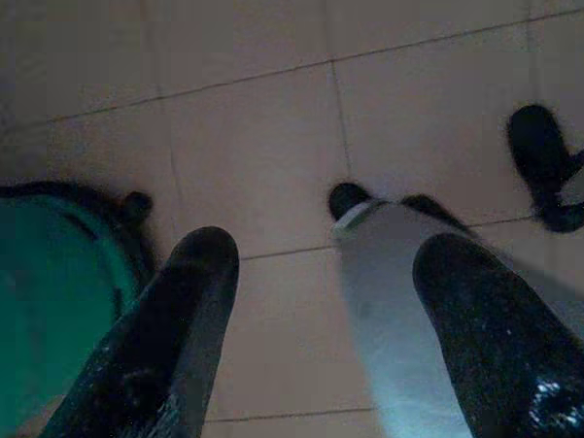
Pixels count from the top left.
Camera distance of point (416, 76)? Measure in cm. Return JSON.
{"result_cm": 58.8}

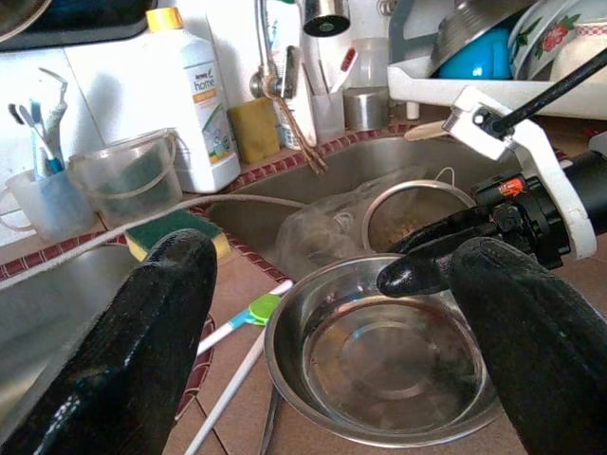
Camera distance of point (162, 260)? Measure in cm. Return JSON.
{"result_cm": 8.0}

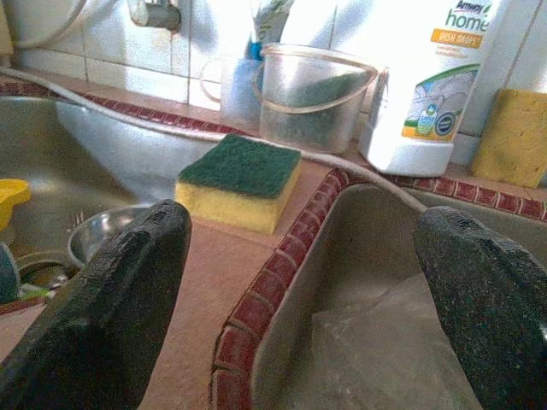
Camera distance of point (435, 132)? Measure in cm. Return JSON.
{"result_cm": 31.2}

